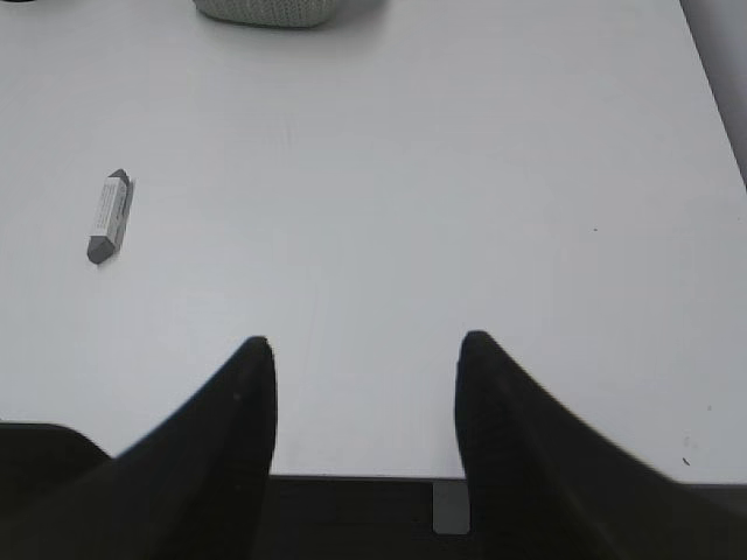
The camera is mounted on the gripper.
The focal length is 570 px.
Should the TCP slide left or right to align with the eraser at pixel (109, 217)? Left
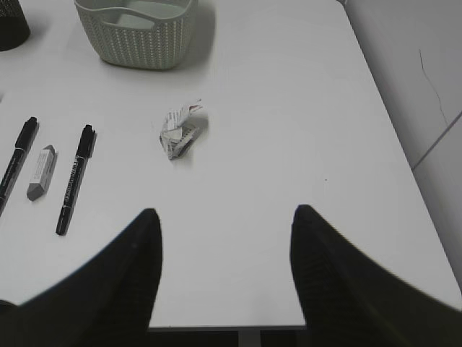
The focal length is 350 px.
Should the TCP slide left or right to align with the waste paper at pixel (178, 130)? Left
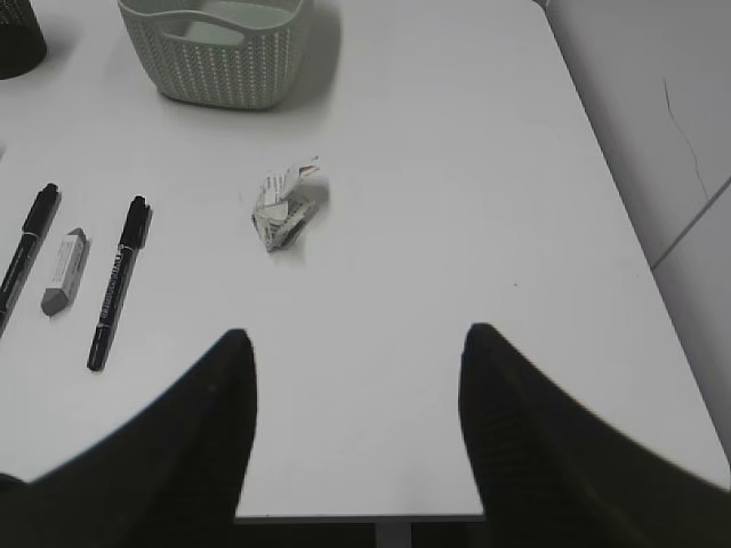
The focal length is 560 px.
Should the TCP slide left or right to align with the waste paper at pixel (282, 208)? Left
